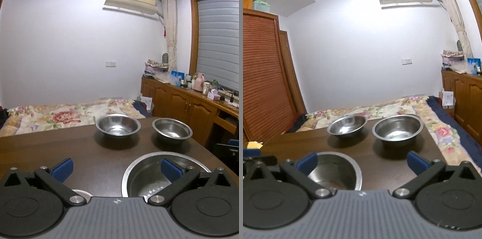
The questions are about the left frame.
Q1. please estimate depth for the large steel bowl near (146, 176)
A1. I'd estimate 23.2 cm.

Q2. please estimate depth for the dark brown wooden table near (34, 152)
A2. I'd estimate 29.2 cm.

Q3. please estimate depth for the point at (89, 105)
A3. I'd estimate 135.5 cm.

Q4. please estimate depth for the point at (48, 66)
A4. I'd estimate 166.9 cm.

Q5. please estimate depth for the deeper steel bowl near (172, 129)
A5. I'd estimate 42.7 cm.

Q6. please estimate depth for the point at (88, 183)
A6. I'd estimate 23.4 cm.

